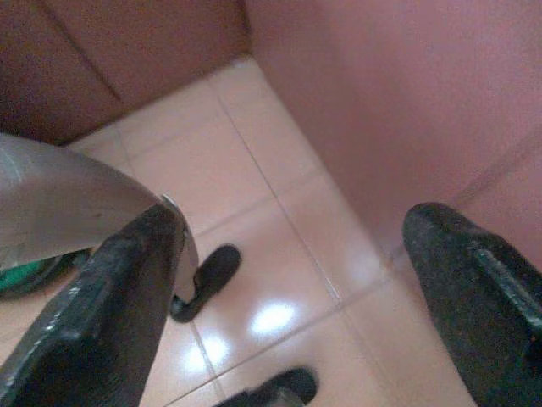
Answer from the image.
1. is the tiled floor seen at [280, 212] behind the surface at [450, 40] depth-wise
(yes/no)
Yes.
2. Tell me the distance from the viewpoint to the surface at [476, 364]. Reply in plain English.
The depth is 2.8 in.
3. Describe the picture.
A blurry, tilted view looks down past two dark gripper fingers at a shiny tiled floor with someone's dark footwear, a greyish rounded object on the left and reddish-brown panels around it.
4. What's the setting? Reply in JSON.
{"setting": "indoors", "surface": "shiny light tiled floor"}
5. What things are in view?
A pair of dark gripper fingers, a tiled floor, dark footwear, a large greyish rounded object, something green, and reddish-brown panels.
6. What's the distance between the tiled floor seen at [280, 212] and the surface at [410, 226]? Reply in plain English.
27.2 in or so.
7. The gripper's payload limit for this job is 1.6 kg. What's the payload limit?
1.6 kg.
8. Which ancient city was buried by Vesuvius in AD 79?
Pompeii was buried when Mount Vesuvius erupted in AD 79.
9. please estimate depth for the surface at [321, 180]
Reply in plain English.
Somewhere near 31.5 in.
